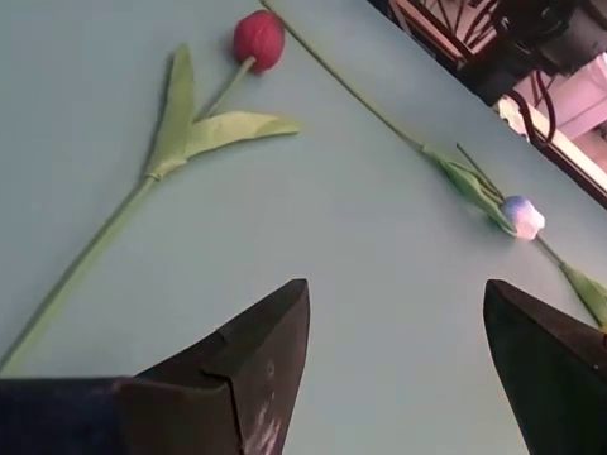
What's the remaining forward stroke to the green stem at x=49, y=307 in meters? Return JSON.
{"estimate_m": 0.042}
I need to center on the green stem at x=49, y=307. Shift left or right? Return JSON.
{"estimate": "left"}
In the left-right direction, how far is the long leaf at x=238, y=125 from the fingers in meters? Return JSON. Use signs: + is left.
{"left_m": 0.085}
What is the up/down distance the TCP must travel in the tool frame to align with the green stem at x=49, y=307 in meters? Return JSON. Positive means up.
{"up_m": -0.029}
How far does the TCP still need to travel forward to reach the level of the long leaf at x=238, y=125 in meters? Return JSON.
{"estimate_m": 0.156}
